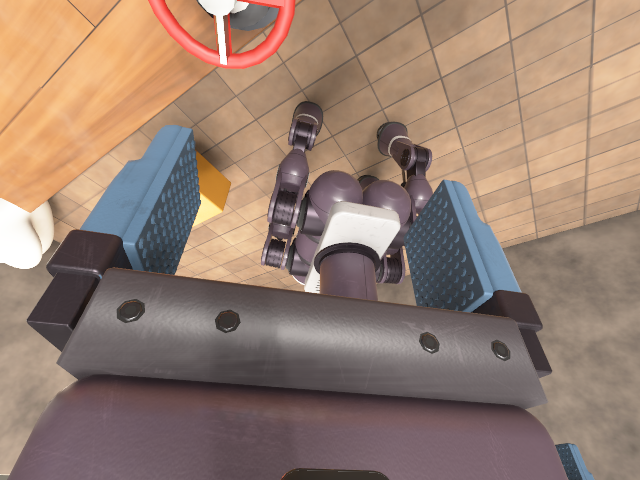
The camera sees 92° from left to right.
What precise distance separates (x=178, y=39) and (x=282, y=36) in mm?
83

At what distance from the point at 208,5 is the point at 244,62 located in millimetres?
45

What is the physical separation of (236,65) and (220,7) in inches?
1.69

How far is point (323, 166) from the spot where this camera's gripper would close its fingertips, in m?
1.302

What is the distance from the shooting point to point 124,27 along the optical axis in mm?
308

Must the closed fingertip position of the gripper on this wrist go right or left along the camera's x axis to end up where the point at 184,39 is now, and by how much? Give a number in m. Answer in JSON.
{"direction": "left", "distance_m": 0.106}

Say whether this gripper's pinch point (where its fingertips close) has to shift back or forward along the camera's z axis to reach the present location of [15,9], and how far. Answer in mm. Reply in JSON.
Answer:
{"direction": "forward", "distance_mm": 168}

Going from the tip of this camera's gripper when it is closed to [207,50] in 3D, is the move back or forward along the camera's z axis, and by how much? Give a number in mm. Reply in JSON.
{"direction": "forward", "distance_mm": 126}

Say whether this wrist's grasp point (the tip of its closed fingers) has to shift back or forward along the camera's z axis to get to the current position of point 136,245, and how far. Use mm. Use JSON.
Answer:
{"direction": "back", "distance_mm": 54}

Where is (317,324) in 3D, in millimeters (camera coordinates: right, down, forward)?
(-1, 18, 65)

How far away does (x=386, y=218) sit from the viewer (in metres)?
0.791

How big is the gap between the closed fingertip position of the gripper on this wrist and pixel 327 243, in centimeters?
73.4

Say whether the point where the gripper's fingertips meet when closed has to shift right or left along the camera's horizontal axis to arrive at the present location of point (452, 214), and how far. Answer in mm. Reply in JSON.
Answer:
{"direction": "right", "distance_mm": 50}

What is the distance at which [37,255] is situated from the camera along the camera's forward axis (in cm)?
139.7

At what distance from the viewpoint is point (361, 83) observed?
1.109 metres

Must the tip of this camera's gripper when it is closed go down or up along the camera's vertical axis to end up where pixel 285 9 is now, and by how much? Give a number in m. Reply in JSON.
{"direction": "up", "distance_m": 0.150}

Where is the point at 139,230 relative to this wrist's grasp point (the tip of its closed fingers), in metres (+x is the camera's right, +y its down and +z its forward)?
(-0.043, 0.018, -0.052)

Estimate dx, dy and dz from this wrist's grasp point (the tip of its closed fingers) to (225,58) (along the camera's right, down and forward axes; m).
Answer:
(-0.076, -0.130, 0.127)

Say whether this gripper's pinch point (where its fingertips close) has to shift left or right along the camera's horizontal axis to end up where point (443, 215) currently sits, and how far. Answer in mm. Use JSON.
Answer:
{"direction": "right", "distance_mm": 48}

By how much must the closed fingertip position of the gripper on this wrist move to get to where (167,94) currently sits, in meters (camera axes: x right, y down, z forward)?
(-0.175, -0.148, 0.230)
